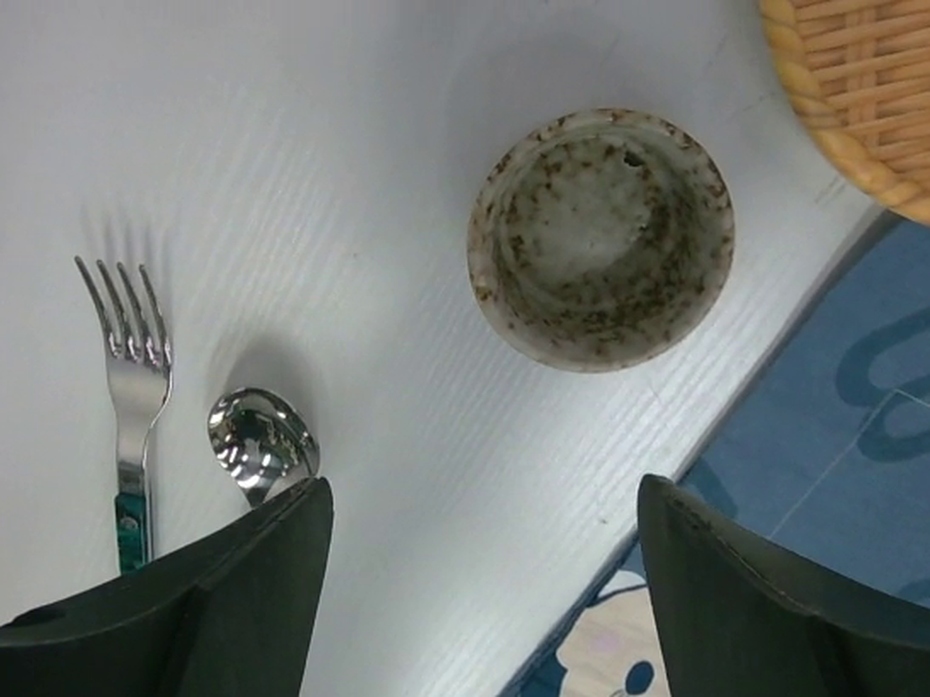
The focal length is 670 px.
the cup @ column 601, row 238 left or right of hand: Right
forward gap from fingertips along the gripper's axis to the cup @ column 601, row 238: 97 millimetres
